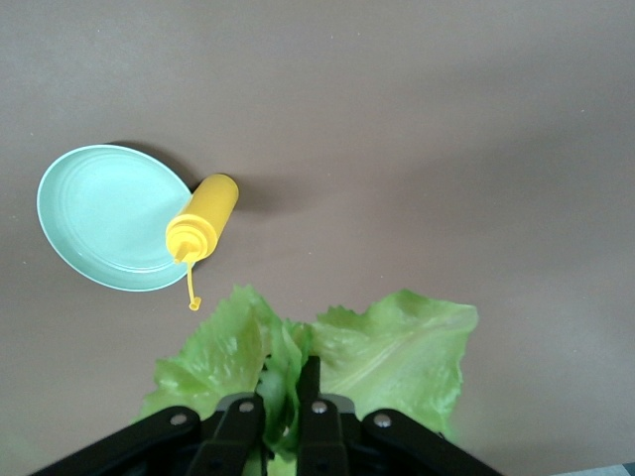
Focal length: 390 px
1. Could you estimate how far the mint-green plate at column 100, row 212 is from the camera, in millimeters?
485 millimeters
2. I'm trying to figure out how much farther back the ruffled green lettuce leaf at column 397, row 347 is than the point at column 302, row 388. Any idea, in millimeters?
23 millimeters
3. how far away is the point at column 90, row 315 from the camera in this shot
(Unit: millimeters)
569 millimeters
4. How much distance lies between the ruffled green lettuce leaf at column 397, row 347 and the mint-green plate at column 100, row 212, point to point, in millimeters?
460 millimeters
